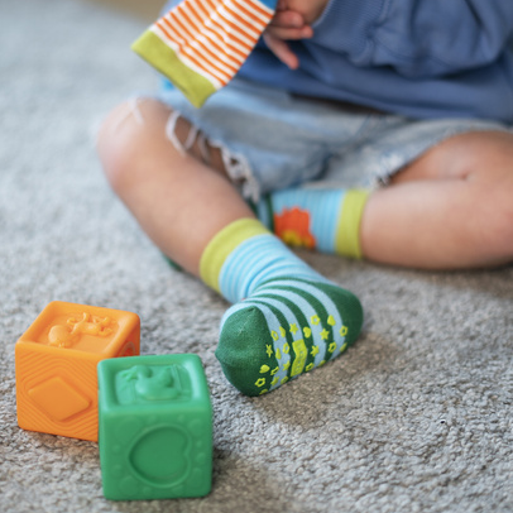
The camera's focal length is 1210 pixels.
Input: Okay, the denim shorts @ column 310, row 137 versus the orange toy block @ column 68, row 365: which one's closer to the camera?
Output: The orange toy block, by the look of it.
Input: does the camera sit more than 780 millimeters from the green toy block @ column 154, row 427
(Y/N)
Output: N
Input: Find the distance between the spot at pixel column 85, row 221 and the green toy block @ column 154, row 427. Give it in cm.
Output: Around 30.7 centimeters, point to point.
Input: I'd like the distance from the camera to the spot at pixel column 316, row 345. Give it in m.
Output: 0.687 meters or so.
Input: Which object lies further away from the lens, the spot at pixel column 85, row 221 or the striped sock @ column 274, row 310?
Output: It's the spot at pixel column 85, row 221.
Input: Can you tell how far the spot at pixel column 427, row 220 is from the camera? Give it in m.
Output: About 0.786 meters.
